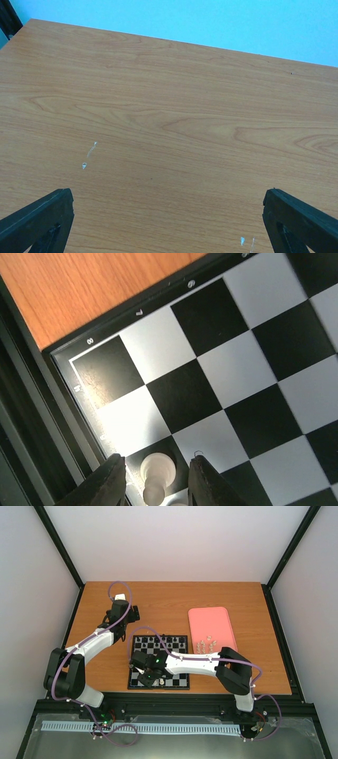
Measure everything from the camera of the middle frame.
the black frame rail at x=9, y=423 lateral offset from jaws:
Left: 0.106 meters.
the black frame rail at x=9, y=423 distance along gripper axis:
0.055 meters.
